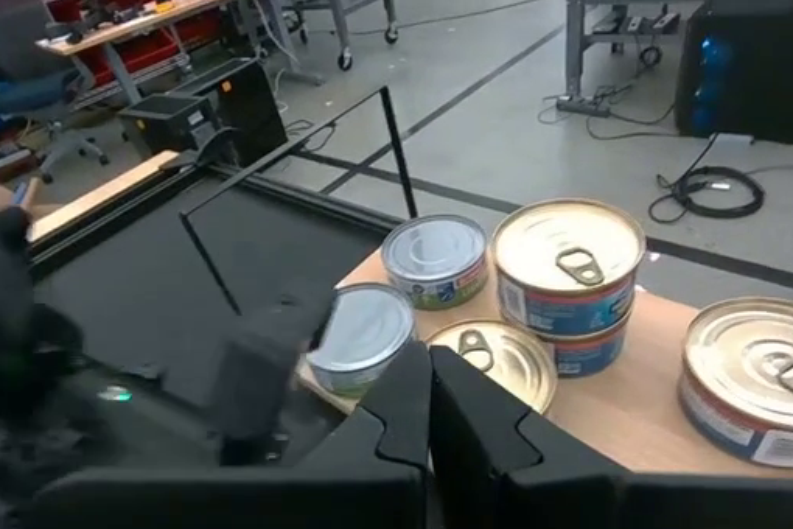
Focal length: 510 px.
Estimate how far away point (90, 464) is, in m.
0.165
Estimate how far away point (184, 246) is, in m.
0.643
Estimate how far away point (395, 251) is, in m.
0.415
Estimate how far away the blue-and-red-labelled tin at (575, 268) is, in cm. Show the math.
True size ~ 7.5 cm
Opposite edges: (496, 268), (636, 268)
Apparent size = 636 - 496 = 140 px
Distance = focal length * true size / apparent size = 510 * 7.5 / 140 = 27.3 cm
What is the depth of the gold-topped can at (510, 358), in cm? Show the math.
True size ~ 7.4 cm
Opposite edges: (455, 324), (555, 386)
Apparent size = sqrt((555 - 455)**2 + (386 - 324)**2) = 118 px
Distance = focal length * true size / apparent size = 510 * 7.4 / 118 = 32.0 cm
